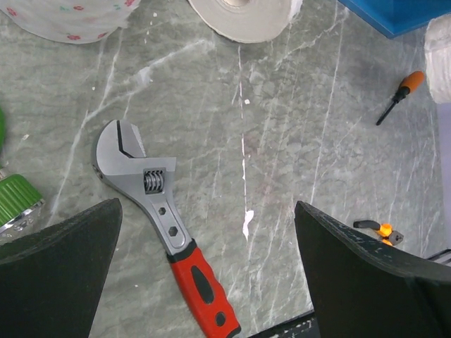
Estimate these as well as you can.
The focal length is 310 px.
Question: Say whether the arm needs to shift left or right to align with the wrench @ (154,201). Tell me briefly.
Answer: I'm going with left.

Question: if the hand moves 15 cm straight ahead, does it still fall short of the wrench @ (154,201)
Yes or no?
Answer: No.

